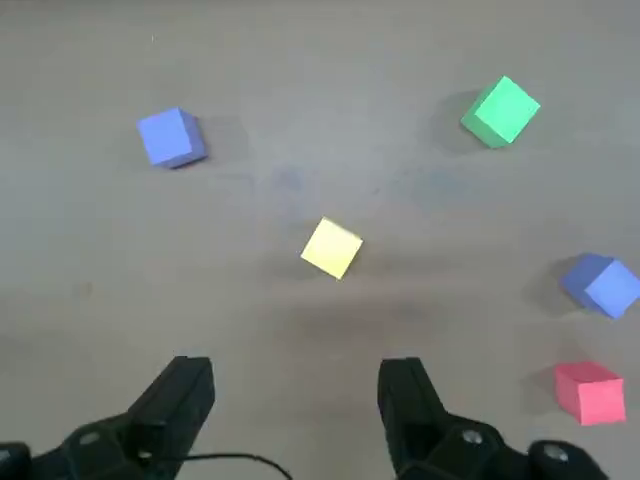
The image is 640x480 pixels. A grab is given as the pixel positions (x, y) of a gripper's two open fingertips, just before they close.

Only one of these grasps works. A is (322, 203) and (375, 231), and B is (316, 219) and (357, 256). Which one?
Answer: B

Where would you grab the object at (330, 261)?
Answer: [[306, 231], [357, 261]]

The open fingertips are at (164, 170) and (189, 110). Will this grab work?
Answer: Yes

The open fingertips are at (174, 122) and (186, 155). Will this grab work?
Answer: No

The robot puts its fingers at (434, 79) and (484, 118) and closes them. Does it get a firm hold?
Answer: No

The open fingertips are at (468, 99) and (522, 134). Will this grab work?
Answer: Yes

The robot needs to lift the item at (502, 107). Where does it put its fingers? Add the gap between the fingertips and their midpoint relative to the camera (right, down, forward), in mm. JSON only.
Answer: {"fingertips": [[472, 95], [521, 134]], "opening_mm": 85, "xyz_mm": [233, -173, 516]}

